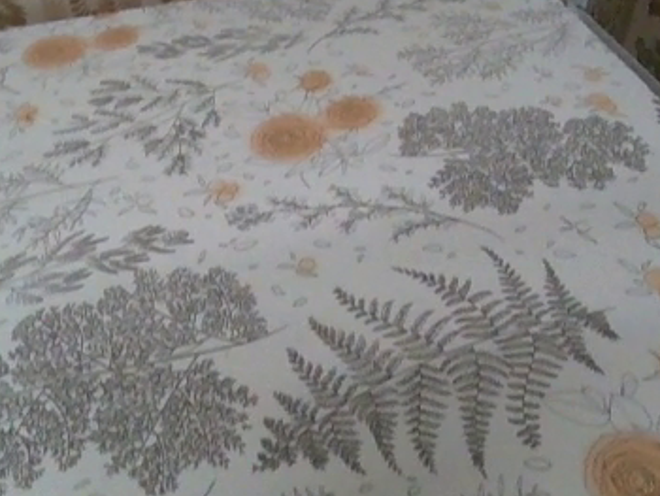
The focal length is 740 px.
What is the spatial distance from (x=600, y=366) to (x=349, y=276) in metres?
0.111

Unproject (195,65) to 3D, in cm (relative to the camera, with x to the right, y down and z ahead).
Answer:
(-8.5, -11.5, 45.4)

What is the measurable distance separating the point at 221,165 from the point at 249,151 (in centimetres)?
1.8

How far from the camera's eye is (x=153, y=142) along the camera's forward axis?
0.403 m

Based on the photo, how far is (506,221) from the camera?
1.172 feet

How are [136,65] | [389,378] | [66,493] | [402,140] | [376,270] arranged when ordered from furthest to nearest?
[136,65] > [402,140] > [376,270] > [389,378] > [66,493]

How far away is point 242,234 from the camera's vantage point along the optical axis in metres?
0.354

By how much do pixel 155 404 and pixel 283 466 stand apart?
0.058 m

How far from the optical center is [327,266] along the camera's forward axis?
34.0 centimetres

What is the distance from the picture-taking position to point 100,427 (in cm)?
28.6

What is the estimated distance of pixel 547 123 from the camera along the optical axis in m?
0.409

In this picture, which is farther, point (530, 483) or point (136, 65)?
point (136, 65)

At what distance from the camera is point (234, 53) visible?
0.462m

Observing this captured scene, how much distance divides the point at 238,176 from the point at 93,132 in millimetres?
95

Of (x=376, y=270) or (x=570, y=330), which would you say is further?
(x=376, y=270)

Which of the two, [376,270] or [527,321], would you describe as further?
[376,270]

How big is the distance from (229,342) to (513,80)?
24.2 centimetres

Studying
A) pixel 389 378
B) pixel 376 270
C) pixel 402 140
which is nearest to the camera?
pixel 389 378

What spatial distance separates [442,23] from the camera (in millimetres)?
482

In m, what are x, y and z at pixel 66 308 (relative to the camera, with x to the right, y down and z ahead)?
(-0.117, 0.027, 0.326)

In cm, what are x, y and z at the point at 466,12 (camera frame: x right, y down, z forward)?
(9.2, -15.9, 49.1)

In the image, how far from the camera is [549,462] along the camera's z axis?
0.899 ft

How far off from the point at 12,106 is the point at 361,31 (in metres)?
0.224
